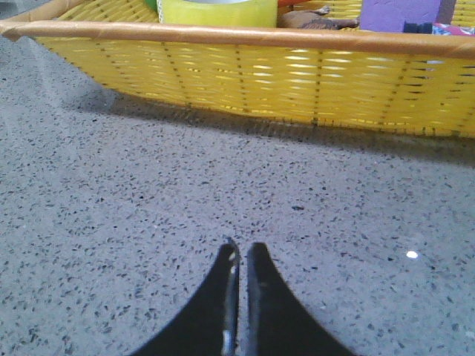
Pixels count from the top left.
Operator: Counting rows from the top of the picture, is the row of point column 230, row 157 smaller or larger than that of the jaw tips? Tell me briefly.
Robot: The row number is smaller for point column 230, row 157.
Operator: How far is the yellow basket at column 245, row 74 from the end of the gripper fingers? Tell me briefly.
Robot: Distance is 13.3 cm.
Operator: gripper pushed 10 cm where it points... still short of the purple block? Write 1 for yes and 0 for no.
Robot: 1
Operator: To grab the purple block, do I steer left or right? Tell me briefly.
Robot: The answer is right.
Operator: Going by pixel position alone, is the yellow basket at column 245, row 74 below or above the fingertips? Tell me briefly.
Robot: In the image, the yellow basket at column 245, row 74 is above the fingertips.
